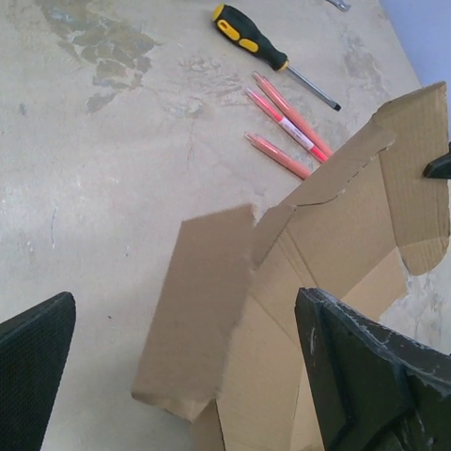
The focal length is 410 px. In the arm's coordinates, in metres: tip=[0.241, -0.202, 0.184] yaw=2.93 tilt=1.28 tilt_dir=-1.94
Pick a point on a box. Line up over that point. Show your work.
Box: at (357, 229)
Spot straight below the gripper: (86, 346)
Offset right in the image ≈ 0.190 m
Offset up in the image ≈ 0.094 m
Image right, in the arm's axes = (cos(yaw), sin(yaw)) = (cos(2.93), sin(2.93)) = (-0.978, 0.210)
Image up, in the arm's axes = (-sin(yaw), cos(yaw)) = (-0.210, -0.978)
Move = offset right * image right + offset up * image up = 0.190 * (-0.978, 0.210) + 0.094 * (-0.210, -0.978) = (-0.206, -0.052) m
Target = tip + move = (0.241, -0.202) + (-0.206, -0.052) = (0.035, -0.254) m
Length of the move = sqrt((-0.206)^2 + (-0.052)^2) = 0.212 m
Lined up already (within 0.02 m)? 0.212 >= 0.02, so no
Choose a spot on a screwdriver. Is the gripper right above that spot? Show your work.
Screwdriver: at (232, 23)
Spot straight below the gripper: (86, 346)
Offset right in the image ≈ 0.108 m
Offset up in the image ≈ 0.343 m
Image right, in the arm's axes = (cos(yaw), sin(yaw)) = (cos(2.93), sin(2.93)) = (-0.978, 0.210)
Image up, in the arm's axes = (-sin(yaw), cos(yaw)) = (-0.210, -0.978)
Move = offset right * image right + offset up * image up = 0.108 * (-0.978, 0.210) + 0.343 * (-0.210, -0.978) = (-0.178, -0.313) m
Target = tip + move = (0.241, -0.202) + (-0.178, -0.313) = (0.063, -0.515) m
Length of the move = sqrt((-0.178)^2 + (-0.313)^2) = 0.360 m
Lined up (within 0.02 m)? 0.360 >= 0.02, so no
